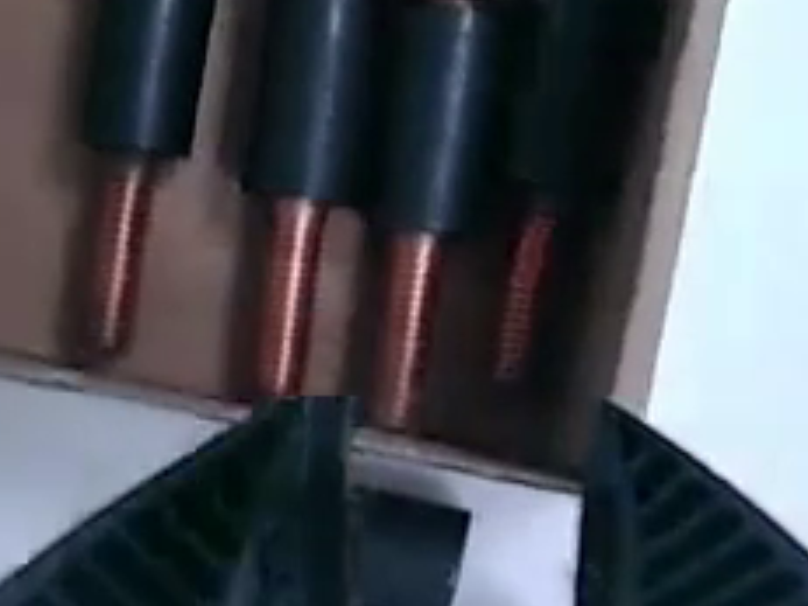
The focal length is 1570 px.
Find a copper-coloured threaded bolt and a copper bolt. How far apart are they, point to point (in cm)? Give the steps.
Copper-coloured threaded bolt: pixel (414, 253), depth ≈ 23.3 cm
Copper bolt: pixel (127, 183), depth ≈ 24.0 cm
Difference in the image plane ≈ 4.5 cm
Depth difference = 24.0 - 23.3 = 0.7 cm
Distance = sqrt(difference in the image plane^2 + depth difference^2) = sqrt(4.5^2 + 0.7^2) = 4.6 cm
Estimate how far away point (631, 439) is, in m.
0.134
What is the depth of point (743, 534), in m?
0.118
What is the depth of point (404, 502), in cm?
22.7
